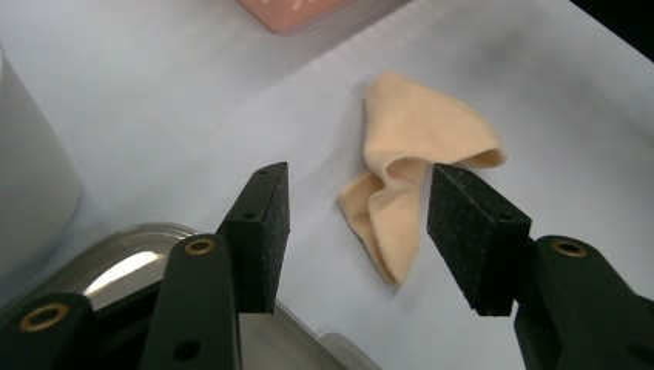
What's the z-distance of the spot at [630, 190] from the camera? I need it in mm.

The spot at [630, 190] sits about 261 mm away.

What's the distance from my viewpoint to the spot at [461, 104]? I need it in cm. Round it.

19 cm from the camera.

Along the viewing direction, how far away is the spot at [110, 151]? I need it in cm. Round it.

I'd say 16 cm.

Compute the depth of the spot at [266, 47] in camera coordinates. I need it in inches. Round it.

I'd say 8 in.

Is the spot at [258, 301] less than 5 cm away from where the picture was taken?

No.

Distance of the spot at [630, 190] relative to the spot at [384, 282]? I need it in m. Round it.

~0.23 m

